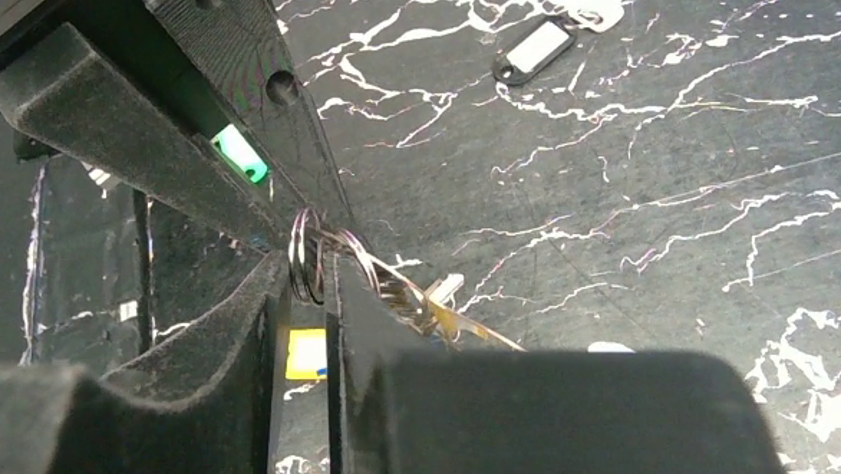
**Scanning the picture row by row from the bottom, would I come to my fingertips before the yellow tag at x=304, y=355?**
no

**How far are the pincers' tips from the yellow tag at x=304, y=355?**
5.8in

